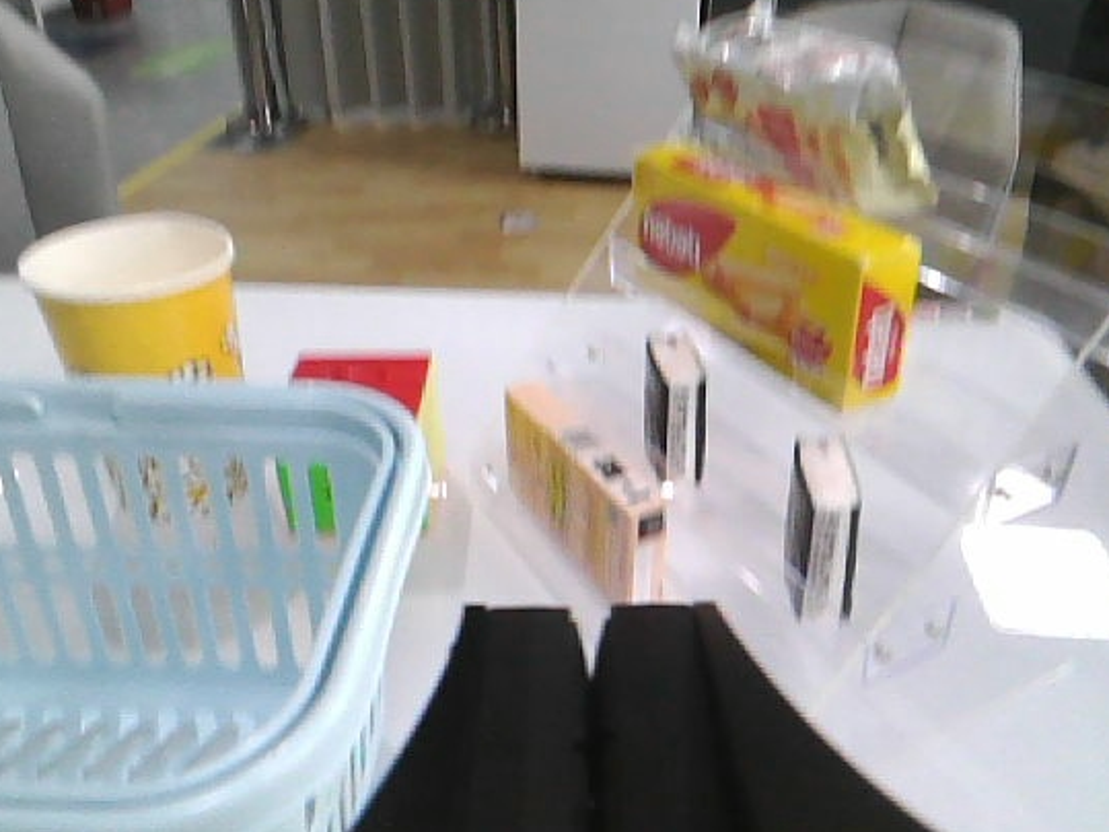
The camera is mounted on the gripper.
If you pull the yellow carton at [799, 276] toward the centre of the photo, on which side of it are you, right or left?
left
Would turning the camera left swing it away from or toward the basket at [151, 655]?
toward
